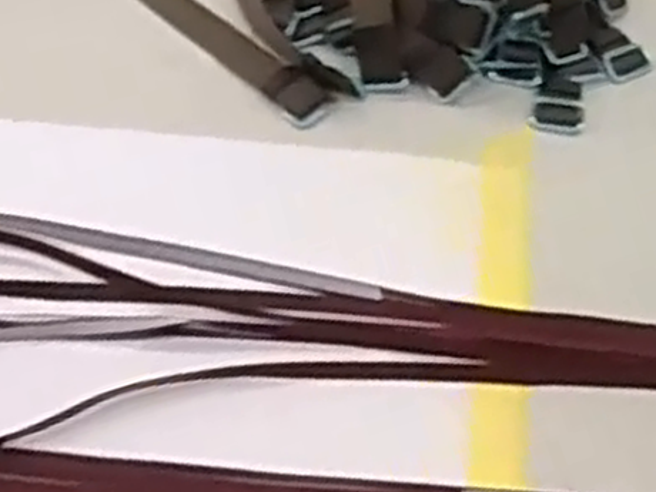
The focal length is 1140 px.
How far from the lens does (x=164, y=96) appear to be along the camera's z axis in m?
1.102

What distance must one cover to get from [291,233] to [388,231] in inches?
3.18

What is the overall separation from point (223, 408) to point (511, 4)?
0.452 metres

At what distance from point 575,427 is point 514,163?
0.827 ft

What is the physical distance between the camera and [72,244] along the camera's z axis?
38.53 inches

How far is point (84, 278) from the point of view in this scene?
964 millimetres

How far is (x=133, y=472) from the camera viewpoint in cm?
87.3

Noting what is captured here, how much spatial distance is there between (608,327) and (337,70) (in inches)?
13.91

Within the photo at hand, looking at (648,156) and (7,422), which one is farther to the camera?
(648,156)

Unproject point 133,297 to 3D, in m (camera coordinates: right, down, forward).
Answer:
(-0.156, 0.041, 0.956)

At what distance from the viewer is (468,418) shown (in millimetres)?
889

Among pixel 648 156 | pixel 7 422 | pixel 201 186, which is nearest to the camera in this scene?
pixel 7 422

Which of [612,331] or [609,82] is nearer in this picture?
[612,331]

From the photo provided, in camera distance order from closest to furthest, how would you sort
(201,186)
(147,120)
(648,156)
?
1. (201,186)
2. (147,120)
3. (648,156)

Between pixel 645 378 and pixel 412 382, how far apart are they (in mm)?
192

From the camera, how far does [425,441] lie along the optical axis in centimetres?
88.6

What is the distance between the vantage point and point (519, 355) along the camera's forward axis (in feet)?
3.051

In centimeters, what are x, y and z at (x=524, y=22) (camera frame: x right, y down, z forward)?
(18.5, -21.2, 105.6)

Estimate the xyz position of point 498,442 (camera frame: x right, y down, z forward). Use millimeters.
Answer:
(132, 153, 882)

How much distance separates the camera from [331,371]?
92.5cm

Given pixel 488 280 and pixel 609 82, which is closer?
pixel 488 280

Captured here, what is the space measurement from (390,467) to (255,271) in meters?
0.198

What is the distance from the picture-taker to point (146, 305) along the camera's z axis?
95.3 centimetres
